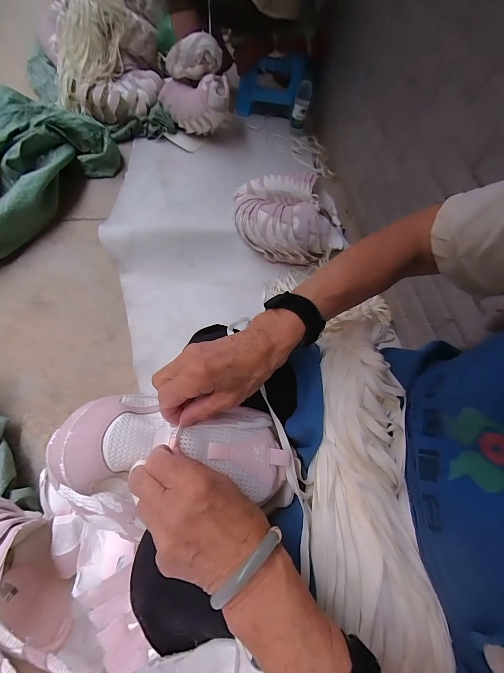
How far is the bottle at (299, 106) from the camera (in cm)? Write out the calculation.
Endpoints: (307, 79), (294, 131)
Actual size ≈ 23.3 cm
Apparent size = √((307 - 294)² + (131 - 79)²) = 54 px
Focal length ≈ 290 px
Depth = focal length × actual size / apparent size = 290 × 23.3 / 54 = 125.1 cm
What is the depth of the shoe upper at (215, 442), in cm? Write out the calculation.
Endpoints: (48, 444), (289, 456)
Actual size ≈ 24.2 cm
Apparent size = √((289 - 48)² + (456 - 444)²) = 241 px
Depth = focal length × actual size / apparent size = 290 × 24.2 / 241 = 29.1 cm
